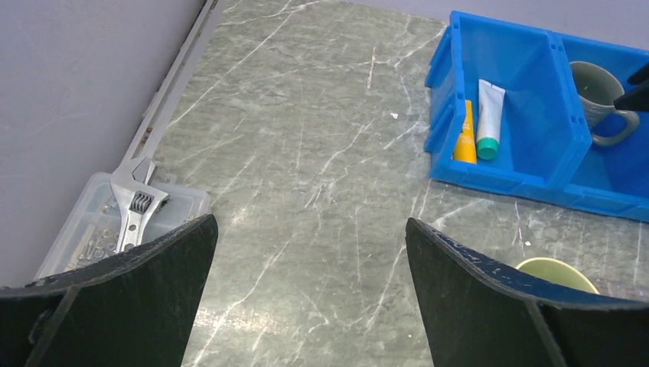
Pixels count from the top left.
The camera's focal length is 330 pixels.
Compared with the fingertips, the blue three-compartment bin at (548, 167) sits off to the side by 11.4 in right.
